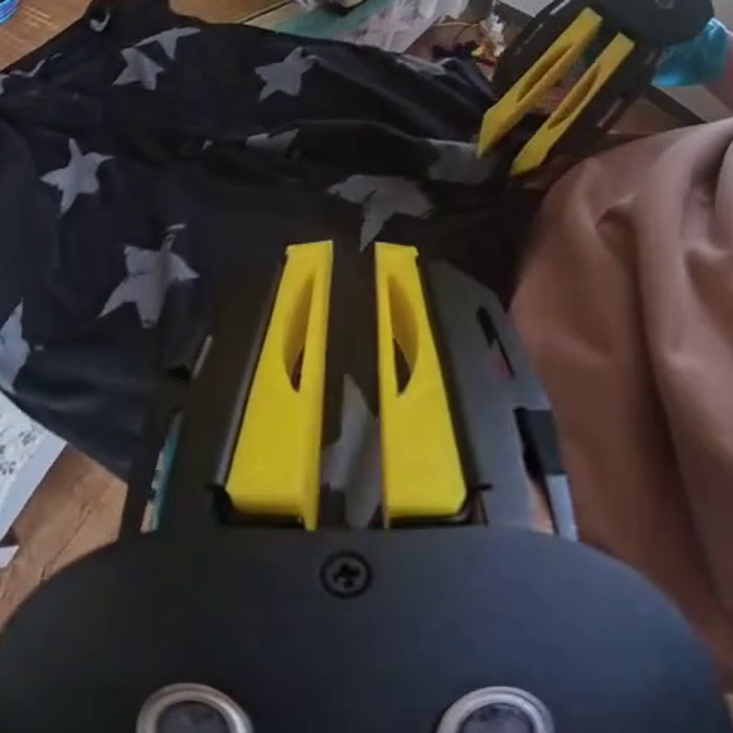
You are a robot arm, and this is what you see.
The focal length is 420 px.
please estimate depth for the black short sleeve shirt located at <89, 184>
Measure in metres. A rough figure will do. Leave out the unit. 0.46
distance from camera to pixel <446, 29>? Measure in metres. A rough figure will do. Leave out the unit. 1.77
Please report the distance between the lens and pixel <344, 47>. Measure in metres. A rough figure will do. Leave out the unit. 0.51
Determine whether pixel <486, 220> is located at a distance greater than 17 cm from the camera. Yes
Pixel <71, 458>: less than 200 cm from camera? Yes
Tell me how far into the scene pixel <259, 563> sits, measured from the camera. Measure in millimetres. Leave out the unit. 57
